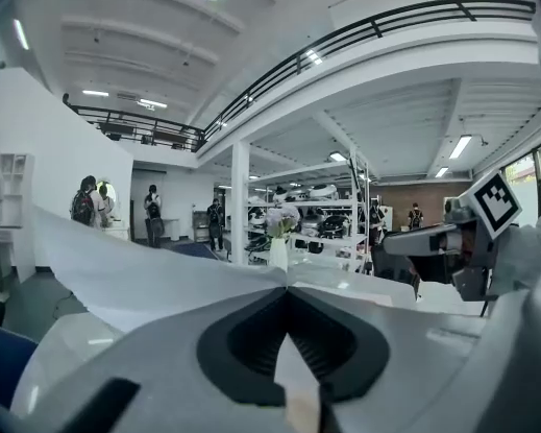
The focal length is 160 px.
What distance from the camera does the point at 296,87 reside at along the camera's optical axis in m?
1.658

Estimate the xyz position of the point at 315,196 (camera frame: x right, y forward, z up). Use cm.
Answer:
(53.1, 180.5, 23.5)

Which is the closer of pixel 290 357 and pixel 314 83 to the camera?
pixel 290 357

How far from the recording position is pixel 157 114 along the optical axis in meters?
5.453

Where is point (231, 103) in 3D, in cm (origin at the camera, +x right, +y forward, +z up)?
(-99.9, 338.1, 280.1)

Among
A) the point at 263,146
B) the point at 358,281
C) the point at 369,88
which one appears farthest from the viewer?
the point at 263,146

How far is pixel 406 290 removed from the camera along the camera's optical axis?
1.572 feet

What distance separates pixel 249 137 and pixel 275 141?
89.1 cm

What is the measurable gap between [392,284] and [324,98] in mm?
1939

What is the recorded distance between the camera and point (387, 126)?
2194 millimetres

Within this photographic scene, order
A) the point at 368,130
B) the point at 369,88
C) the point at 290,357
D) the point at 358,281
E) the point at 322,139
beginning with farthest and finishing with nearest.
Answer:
the point at 322,139 → the point at 368,130 → the point at 369,88 → the point at 358,281 → the point at 290,357

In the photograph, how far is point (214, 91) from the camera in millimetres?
4115

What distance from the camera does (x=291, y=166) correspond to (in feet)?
15.401

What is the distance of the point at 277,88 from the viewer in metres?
1.870

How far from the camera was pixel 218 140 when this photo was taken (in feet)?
10.918

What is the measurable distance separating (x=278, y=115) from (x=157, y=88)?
621.7cm

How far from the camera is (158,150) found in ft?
11.819

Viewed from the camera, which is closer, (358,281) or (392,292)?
(392,292)

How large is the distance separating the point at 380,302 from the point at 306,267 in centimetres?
51.9

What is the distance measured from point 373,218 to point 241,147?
2.840 m

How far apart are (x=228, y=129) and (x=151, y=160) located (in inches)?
93.95

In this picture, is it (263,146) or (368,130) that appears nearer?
(368,130)

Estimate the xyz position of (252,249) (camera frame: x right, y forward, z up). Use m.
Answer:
(-0.304, 2.651, -0.570)
